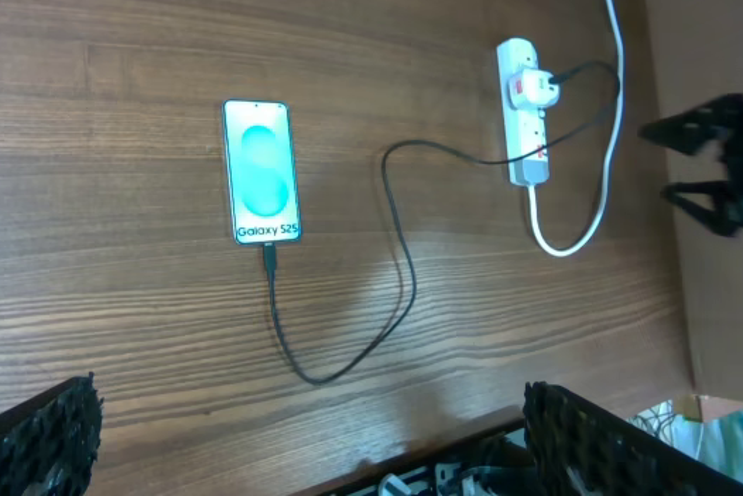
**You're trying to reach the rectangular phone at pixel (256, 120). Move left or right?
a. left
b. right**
a.

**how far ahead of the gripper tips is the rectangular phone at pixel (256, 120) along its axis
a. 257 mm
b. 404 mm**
b.

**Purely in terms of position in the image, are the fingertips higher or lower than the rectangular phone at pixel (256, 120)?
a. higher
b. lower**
b.

